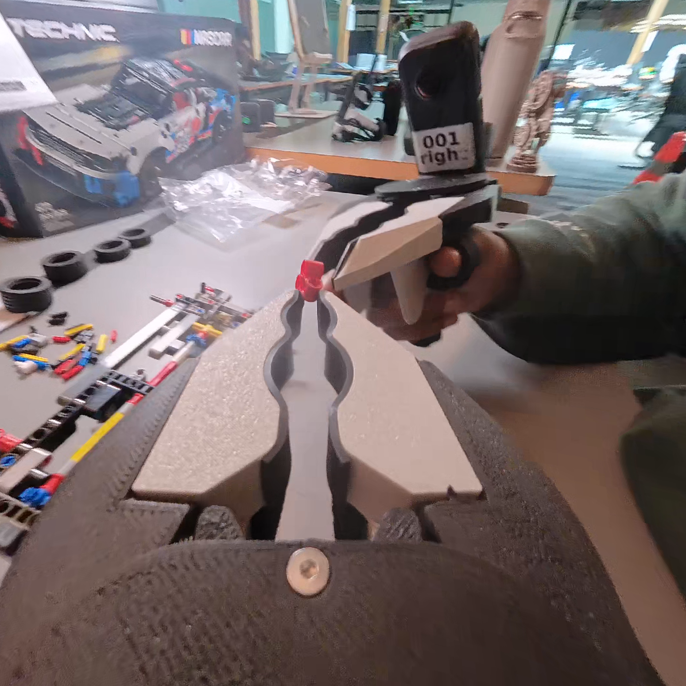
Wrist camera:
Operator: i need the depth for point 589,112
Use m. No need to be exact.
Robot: 4.95 meters.
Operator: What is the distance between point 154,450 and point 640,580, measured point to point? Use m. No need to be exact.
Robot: 0.26 meters.
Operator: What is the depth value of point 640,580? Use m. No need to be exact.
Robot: 0.21 meters.
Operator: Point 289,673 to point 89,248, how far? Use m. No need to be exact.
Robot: 0.56 meters.
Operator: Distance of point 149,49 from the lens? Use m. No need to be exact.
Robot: 0.46 meters.
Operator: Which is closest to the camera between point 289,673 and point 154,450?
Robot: Point 289,673.
